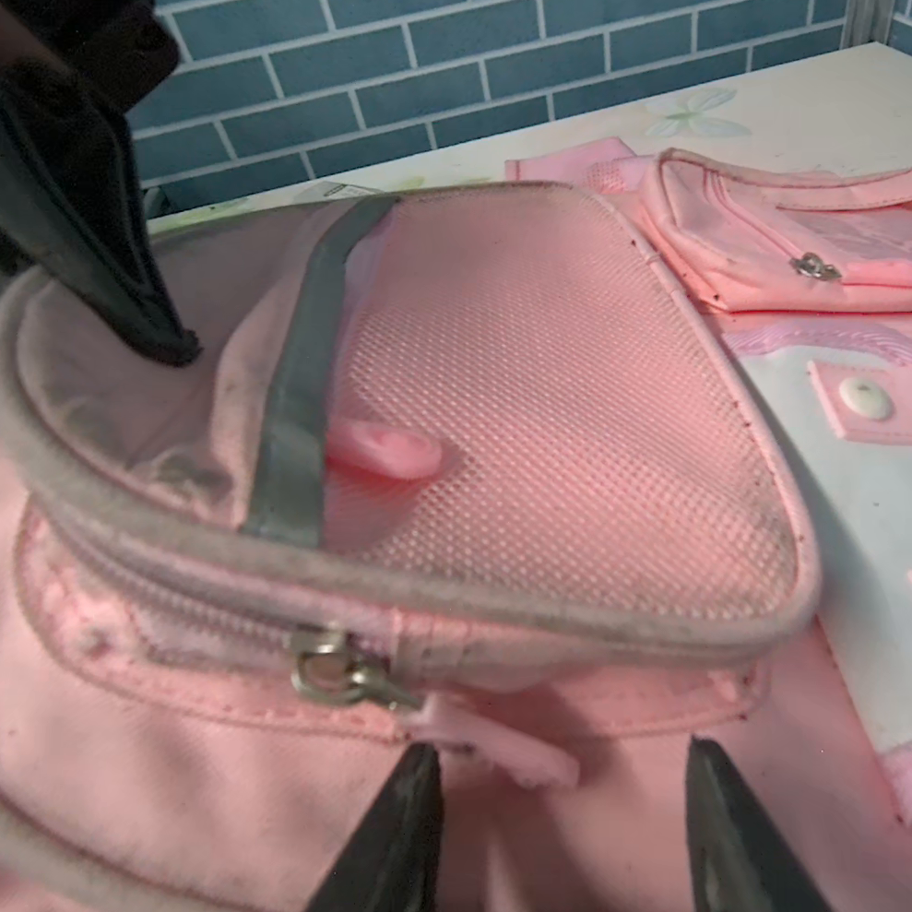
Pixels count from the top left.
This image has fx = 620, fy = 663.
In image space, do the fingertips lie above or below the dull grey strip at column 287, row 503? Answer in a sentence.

In the picture, the fingertips are below the dull grey strip at column 287, row 503.

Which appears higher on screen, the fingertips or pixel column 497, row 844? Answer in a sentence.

In the frame, the fingertips appear higher than pixel column 497, row 844.

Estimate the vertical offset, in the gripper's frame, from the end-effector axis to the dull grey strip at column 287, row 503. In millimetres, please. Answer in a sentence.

The up/down move of the end effector in its own frame that lines it up with the dull grey strip at column 287, row 503 is 34mm up.

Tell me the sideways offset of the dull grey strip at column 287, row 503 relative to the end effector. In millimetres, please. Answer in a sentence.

Measured sideways from the fingers, the position of the dull grey strip at column 287, row 503 is 39mm to the left.

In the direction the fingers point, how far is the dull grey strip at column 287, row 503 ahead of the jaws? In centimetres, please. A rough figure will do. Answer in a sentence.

Along the gripper's pointing direction, the dull grey strip at column 287, row 503 lies ahead of the fingertips by 2cm.

